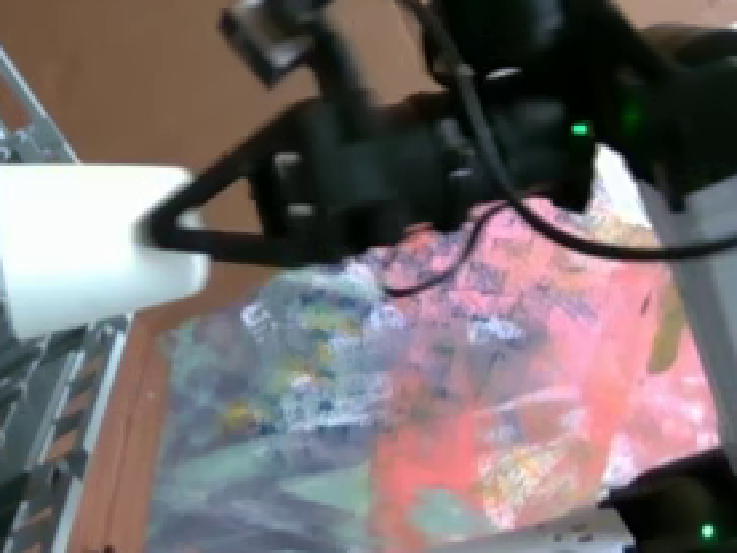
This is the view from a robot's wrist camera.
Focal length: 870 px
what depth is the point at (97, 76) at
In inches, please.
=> Approx. 34.2 inches.
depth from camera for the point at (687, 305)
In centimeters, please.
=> Approx. 44.9 centimeters.
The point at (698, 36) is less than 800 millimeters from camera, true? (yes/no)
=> Yes.
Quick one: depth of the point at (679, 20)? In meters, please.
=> Approx. 0.955 meters.
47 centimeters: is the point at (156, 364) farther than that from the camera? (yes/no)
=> Yes.
